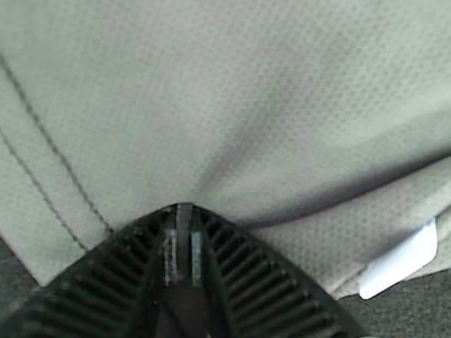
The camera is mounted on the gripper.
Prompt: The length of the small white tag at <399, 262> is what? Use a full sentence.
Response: The estimated length of the small white tag at <399, 262> is 31 mm.

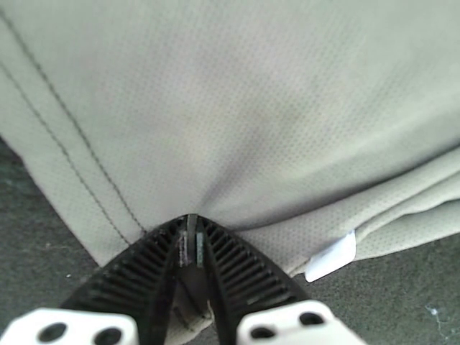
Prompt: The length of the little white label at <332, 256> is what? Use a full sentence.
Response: The estimated length of the little white label at <332, 256> is 31 mm.

